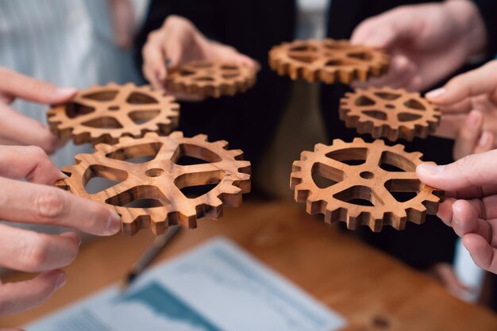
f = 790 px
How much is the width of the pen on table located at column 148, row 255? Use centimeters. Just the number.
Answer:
1.0
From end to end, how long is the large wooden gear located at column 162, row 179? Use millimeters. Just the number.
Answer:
122
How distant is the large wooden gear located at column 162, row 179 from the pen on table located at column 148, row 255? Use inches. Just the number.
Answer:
8.9
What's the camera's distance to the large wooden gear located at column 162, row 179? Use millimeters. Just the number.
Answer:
503
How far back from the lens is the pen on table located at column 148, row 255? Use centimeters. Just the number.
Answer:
71.5
